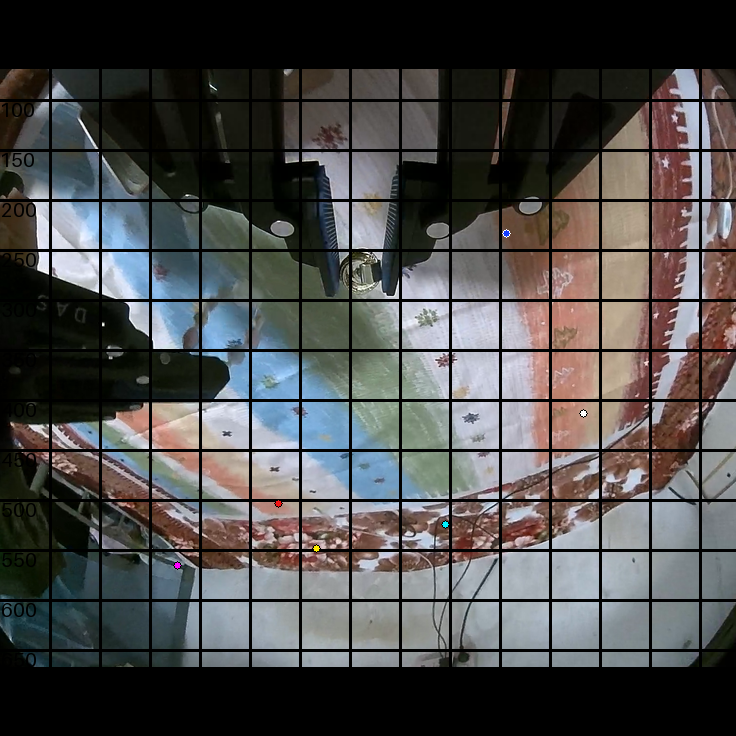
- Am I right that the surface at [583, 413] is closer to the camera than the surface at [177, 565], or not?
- yes
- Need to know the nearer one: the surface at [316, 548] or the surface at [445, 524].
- It's the surface at [445, 524].
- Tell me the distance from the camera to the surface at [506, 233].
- 20.9 centimetres, roughly.
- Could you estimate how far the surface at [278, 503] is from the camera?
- About 63.1 centimetres.
